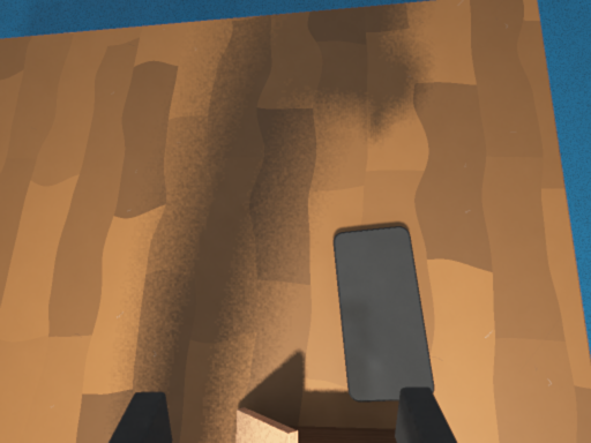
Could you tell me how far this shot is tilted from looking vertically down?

17°.

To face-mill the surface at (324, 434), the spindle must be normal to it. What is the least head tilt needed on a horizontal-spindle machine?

0°.

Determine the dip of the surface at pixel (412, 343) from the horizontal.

0°.

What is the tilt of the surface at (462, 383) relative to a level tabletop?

0°.

